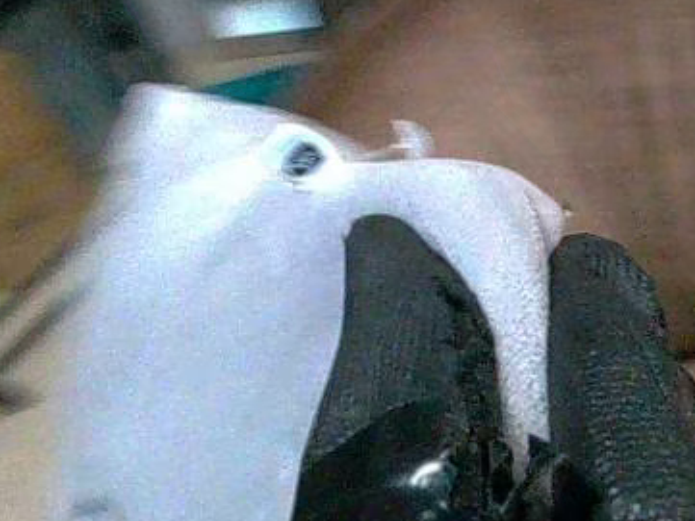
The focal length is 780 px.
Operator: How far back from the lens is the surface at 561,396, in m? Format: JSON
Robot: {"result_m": 0.066}
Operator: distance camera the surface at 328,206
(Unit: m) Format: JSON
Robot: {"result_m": 0.112}
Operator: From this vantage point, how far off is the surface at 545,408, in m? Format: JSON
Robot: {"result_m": 0.068}
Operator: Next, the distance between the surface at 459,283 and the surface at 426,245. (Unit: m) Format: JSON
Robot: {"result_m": 0.008}
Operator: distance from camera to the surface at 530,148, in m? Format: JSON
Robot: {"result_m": 0.508}
